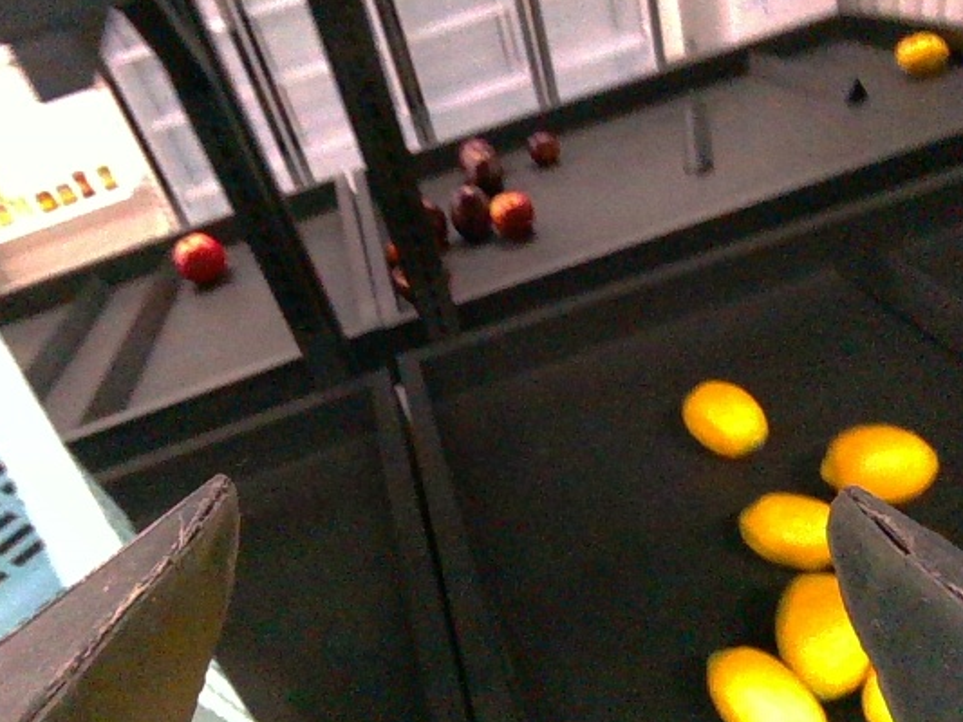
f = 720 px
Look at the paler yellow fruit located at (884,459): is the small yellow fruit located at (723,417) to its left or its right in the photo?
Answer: left
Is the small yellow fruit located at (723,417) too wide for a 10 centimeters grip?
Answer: no
